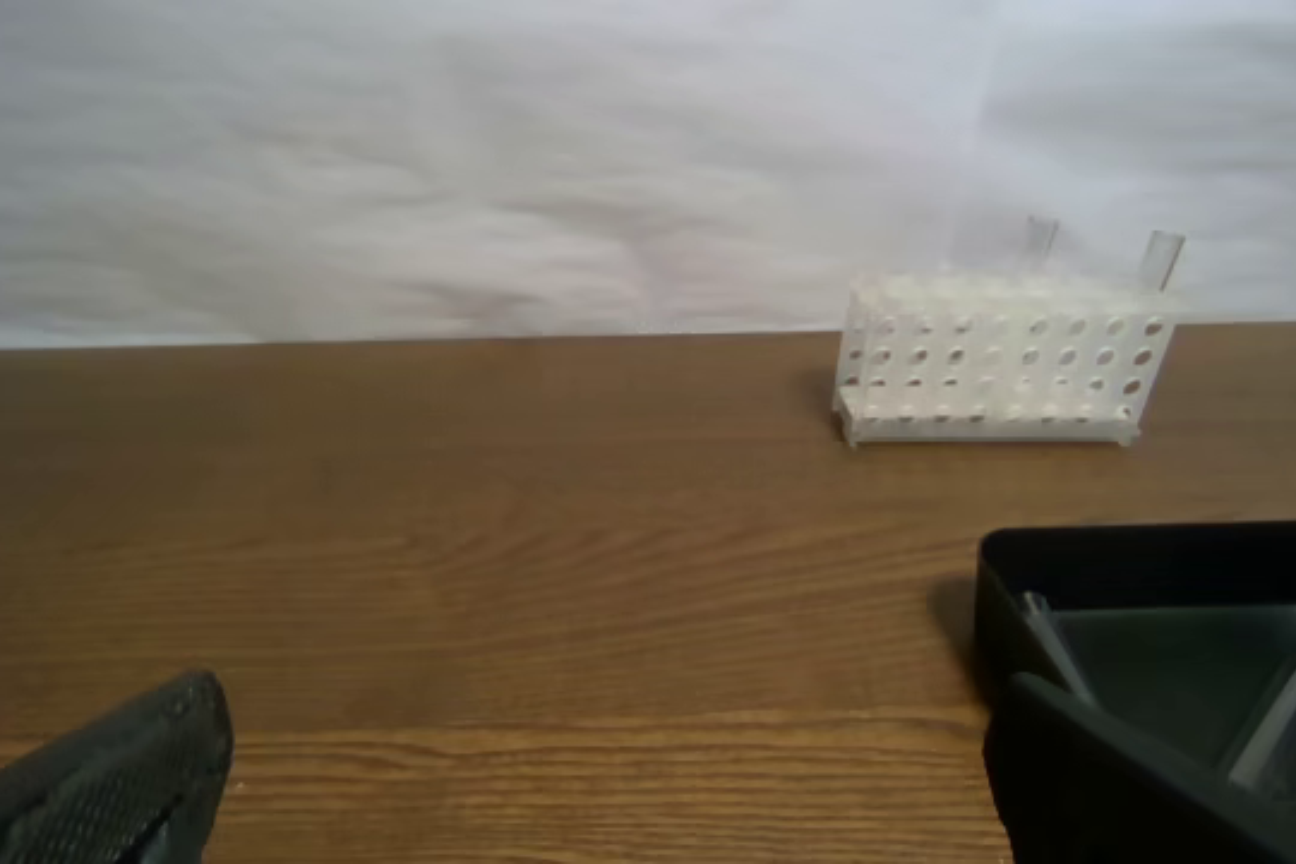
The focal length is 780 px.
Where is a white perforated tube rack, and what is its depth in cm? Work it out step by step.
Location: (985, 358)
Endpoints: (843, 342), (1169, 339)
Apparent span = sqrt((1169 - 843)^2 + (342 - 339)^2) = 326 px
Real span ≈ 18.6 cm
Depth = focal length * real span / apparent span = 780 * 18.6 / 326 = 44.5 cm
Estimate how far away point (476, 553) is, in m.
0.400
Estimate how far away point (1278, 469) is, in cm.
45.8
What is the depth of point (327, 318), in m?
0.629
